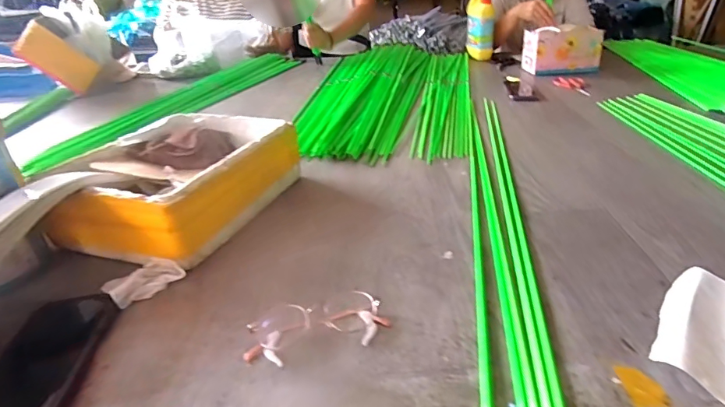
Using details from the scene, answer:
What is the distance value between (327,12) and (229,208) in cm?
122.0

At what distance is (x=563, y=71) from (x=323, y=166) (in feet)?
3.052

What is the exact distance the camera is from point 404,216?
0.627m

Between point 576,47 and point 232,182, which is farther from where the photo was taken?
point 576,47

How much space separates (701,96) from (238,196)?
111.0 centimetres

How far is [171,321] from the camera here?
1.601 feet

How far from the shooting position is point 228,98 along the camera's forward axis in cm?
127.0

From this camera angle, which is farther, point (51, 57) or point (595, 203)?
point (51, 57)

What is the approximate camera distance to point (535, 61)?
123.2 cm

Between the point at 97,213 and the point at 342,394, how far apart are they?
36.6 centimetres

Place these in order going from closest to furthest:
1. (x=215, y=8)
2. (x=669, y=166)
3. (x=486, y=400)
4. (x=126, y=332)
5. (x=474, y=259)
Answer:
(x=486, y=400), (x=126, y=332), (x=474, y=259), (x=669, y=166), (x=215, y=8)

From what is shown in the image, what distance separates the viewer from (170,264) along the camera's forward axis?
1.784 feet

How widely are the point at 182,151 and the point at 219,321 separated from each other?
12.04 inches

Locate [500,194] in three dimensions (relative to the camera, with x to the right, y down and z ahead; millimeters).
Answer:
(212, -15, 645)

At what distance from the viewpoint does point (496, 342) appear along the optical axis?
0.416 metres

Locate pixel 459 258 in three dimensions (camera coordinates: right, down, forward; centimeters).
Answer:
(12.1, 6.7, 53.2)

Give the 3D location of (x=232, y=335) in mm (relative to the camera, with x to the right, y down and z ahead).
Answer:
(-129, 132, 470)

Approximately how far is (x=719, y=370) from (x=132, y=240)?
2.025 feet

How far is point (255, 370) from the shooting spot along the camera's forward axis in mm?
423

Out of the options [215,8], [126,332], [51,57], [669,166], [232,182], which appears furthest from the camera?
[215,8]

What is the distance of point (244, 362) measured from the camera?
0.433m

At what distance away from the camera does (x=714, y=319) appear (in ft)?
1.300
